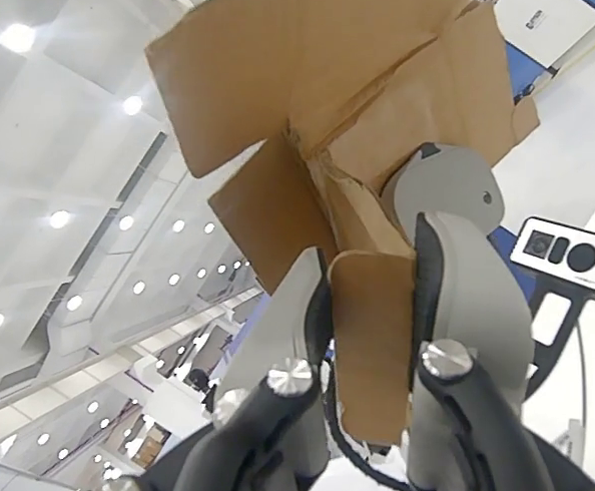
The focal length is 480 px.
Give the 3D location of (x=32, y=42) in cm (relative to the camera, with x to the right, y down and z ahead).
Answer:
(-221.0, -172.4, 422.9)

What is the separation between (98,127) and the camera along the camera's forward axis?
5205 mm

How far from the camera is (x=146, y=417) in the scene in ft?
20.515

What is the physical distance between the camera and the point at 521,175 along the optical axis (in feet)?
12.779

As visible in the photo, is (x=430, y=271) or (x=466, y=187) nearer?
(x=430, y=271)

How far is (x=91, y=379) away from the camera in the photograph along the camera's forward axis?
6271mm

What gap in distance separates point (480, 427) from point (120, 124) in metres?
5.804

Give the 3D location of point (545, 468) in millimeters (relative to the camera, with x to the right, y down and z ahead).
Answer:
(38, 33, 67)

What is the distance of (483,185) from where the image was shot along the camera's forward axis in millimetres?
212

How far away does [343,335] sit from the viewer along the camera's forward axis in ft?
0.388

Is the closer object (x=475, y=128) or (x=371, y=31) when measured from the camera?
(x=371, y=31)

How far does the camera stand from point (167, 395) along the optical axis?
236.90 inches

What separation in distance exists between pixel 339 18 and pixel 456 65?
0.241 feet

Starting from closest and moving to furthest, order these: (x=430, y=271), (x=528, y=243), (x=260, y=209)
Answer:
(x=430, y=271)
(x=260, y=209)
(x=528, y=243)

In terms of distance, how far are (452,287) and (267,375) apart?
0.133ft

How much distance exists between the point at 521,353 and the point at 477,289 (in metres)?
0.015

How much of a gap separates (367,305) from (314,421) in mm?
37

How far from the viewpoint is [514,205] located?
11.567 feet

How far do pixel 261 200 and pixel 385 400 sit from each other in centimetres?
8.7

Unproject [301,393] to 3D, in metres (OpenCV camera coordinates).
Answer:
(0.002, 0.026, 0.086)

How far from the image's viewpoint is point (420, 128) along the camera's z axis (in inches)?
7.75

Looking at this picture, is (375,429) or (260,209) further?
(260,209)

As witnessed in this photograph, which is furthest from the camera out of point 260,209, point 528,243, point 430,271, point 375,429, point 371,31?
point 528,243
